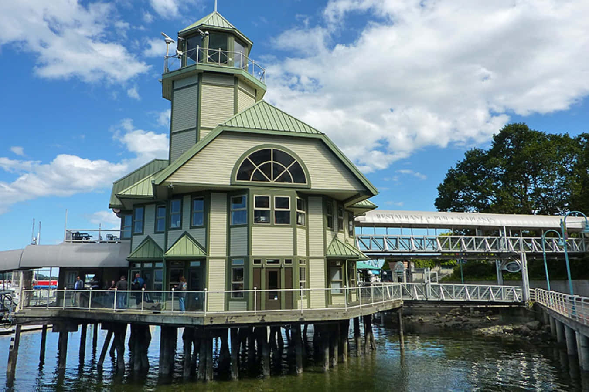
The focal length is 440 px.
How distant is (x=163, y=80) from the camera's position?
84.0 ft

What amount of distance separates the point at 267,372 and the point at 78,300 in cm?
965

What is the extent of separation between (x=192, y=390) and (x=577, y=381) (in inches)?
638

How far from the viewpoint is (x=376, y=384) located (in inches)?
734

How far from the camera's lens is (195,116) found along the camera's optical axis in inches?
960

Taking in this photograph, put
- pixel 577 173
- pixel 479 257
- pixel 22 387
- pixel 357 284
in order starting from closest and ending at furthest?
pixel 22 387 < pixel 357 284 < pixel 479 257 < pixel 577 173

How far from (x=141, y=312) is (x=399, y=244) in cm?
2054

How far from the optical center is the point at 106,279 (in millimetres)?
26125

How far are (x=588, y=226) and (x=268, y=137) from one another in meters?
20.6

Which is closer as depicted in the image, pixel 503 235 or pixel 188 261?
pixel 188 261

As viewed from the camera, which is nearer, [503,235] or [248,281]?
[248,281]

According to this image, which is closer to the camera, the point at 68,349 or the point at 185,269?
the point at 185,269

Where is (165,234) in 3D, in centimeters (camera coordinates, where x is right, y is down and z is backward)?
(-659, 195, -2255)

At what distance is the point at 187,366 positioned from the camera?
1933 cm

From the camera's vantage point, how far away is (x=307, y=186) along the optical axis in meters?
21.5

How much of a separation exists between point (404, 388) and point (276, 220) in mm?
9103

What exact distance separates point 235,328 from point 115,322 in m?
6.92

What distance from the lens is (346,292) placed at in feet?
66.7

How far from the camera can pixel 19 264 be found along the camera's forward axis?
24500mm

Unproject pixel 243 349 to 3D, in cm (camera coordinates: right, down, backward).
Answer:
(-306, 920, -2642)

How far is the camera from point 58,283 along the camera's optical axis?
25438 mm

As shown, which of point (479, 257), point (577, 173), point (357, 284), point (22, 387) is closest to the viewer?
point (22, 387)

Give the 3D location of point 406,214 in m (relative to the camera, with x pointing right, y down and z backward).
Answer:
(8.83, 1.50, -34.81)
